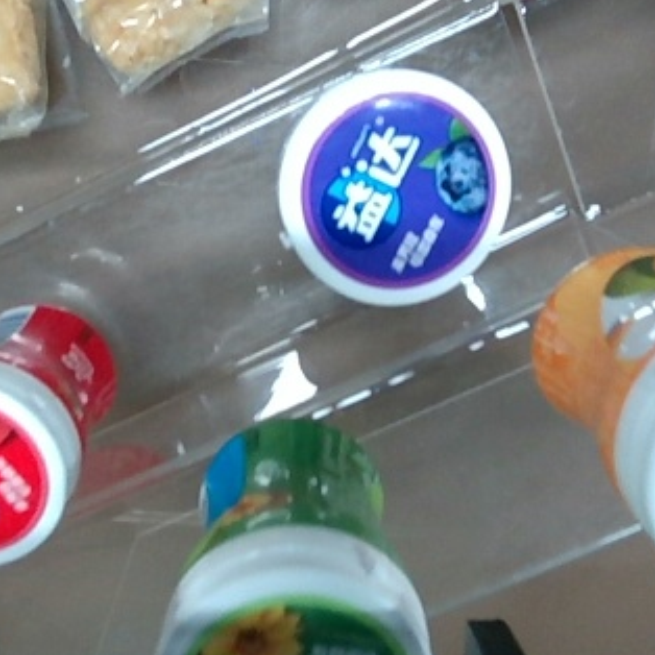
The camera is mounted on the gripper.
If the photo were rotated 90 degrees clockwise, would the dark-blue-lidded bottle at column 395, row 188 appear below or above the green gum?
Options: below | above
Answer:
below
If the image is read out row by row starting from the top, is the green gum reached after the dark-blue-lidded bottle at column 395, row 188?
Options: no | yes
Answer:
yes
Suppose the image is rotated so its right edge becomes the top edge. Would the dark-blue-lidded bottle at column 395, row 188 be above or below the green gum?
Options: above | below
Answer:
above
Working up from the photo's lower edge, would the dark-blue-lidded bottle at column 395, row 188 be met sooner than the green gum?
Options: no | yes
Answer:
no
